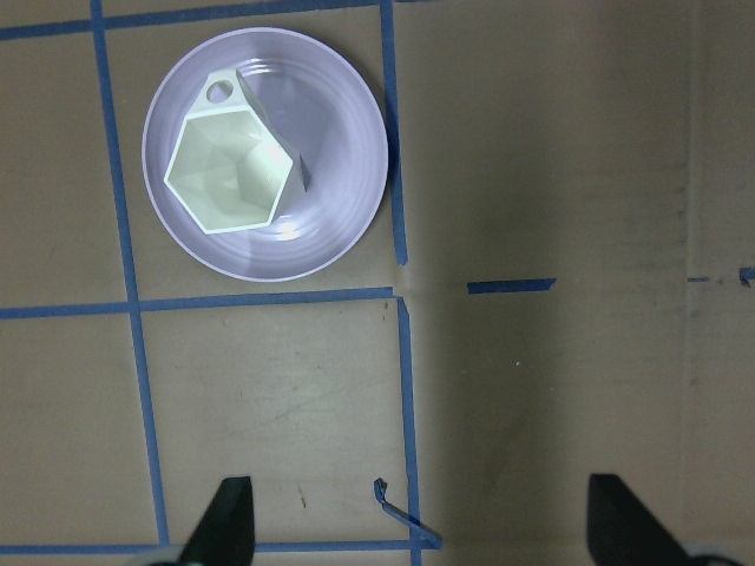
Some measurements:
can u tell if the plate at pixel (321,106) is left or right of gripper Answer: Left
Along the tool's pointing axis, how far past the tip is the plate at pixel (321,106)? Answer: 29.9 centimeters
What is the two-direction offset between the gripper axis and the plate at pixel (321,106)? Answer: 6.2 centimeters to the left, 16.8 centimeters up
